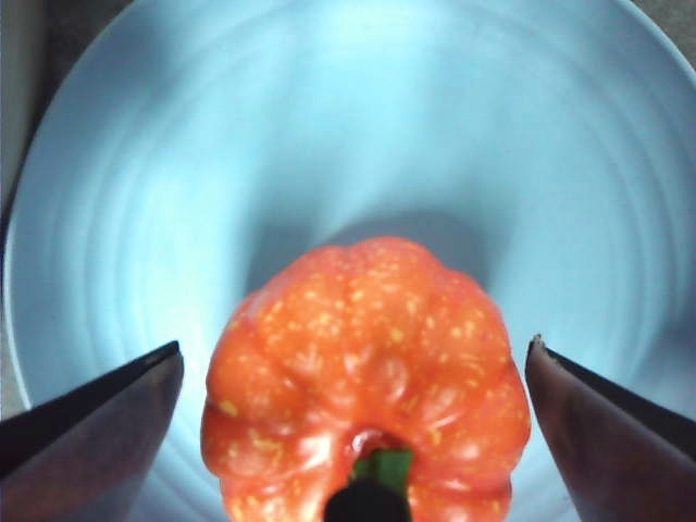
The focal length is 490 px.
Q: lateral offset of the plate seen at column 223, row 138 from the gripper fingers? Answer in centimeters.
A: Left by 4 cm.
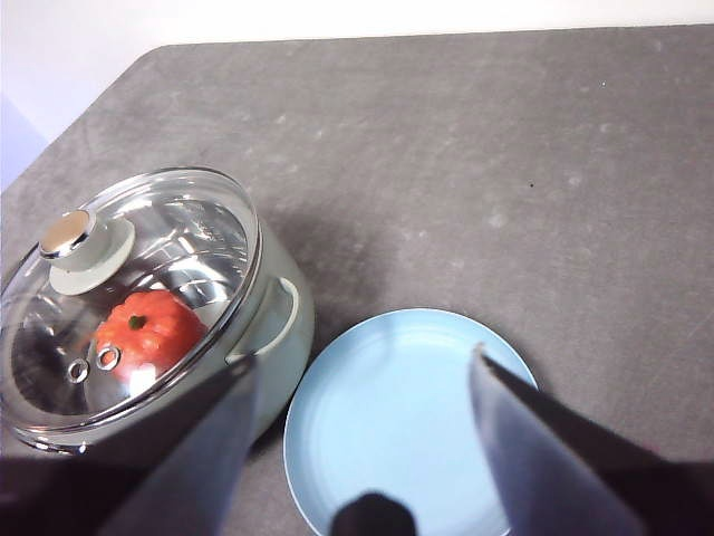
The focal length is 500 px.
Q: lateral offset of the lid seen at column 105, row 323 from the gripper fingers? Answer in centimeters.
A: Left by 22 cm.
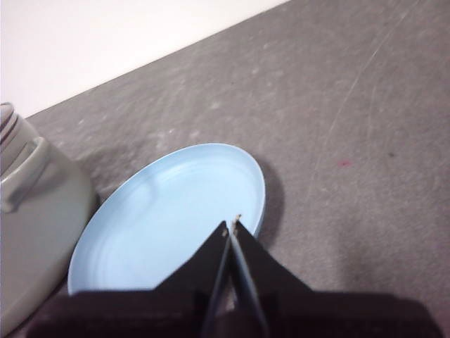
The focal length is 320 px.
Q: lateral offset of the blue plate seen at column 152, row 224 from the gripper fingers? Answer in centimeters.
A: Left by 8 cm.
